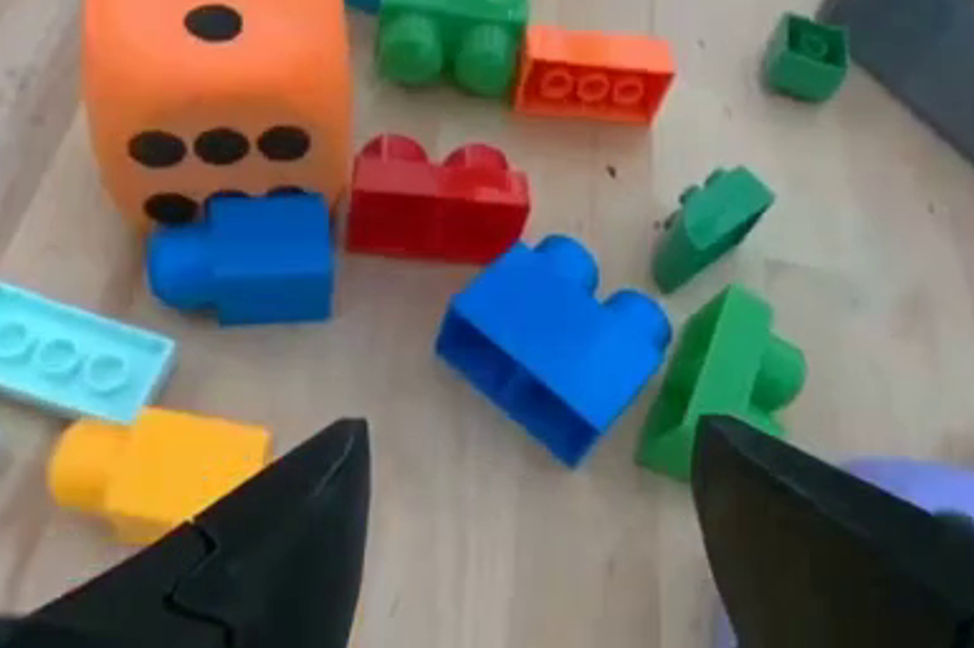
From the camera's view, to which side is the orange die at (x=211, y=16) displaced from the gripper, left or right?
Answer: left
Which direction, as seen by the camera, would carry the orange die at (x=211, y=16) toward the blue block at (x=560, y=353) rather than away from it: left or right?
Answer: right
